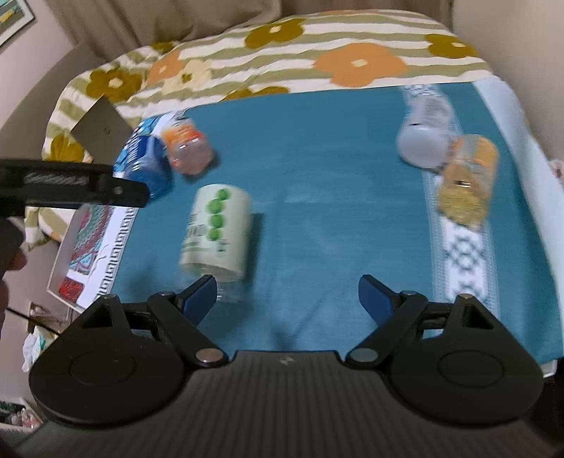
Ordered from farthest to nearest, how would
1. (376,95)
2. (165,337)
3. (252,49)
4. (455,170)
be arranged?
(252,49) → (376,95) → (455,170) → (165,337)

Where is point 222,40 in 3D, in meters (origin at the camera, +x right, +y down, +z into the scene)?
(-0.290, -0.821, 0.999)

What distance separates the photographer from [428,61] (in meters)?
0.641

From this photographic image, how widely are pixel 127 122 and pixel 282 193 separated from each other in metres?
0.888

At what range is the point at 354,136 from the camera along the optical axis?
12.75 inches

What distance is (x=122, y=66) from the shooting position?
1.096 meters

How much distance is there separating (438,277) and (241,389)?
0.765ft

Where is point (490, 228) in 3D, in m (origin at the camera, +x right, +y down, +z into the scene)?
(0.223, 0.012, 0.221)

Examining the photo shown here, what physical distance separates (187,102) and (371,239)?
0.841 meters

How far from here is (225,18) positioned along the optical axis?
3.660 feet

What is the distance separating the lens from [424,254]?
232mm

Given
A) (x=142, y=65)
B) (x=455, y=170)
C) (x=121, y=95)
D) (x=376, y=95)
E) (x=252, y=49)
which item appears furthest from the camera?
(x=142, y=65)

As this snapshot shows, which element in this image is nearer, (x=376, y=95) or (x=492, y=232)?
(x=492, y=232)

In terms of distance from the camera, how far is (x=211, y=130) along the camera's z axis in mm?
401

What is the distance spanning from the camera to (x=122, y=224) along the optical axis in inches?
13.84

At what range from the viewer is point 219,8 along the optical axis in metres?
1.055

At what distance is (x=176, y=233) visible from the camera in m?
0.316

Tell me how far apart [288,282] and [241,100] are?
329mm

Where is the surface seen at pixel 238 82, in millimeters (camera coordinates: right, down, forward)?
(-158, -461, 811)

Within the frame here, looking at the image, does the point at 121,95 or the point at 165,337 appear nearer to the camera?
the point at 165,337

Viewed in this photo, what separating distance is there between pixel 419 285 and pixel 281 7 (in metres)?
1.406

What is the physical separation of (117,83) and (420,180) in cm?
139.8

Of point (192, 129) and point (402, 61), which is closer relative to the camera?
point (192, 129)
